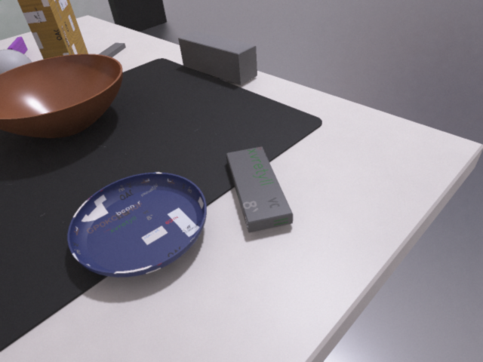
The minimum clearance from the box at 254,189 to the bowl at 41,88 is 13.0 centimetres.
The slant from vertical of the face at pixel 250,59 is 0°.
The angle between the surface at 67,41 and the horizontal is 89°.
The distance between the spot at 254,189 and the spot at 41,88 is 29.7 centimetres.
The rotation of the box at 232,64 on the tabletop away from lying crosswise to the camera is 42°.
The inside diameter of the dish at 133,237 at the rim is 9.3 centimetres.
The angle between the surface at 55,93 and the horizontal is 40°.
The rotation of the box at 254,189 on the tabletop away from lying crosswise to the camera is 78°.
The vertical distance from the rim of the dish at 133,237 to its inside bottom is 1.1 centimetres.
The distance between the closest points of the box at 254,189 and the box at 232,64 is 14.6 centimetres.
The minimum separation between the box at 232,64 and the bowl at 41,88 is 10.2 centimetres.
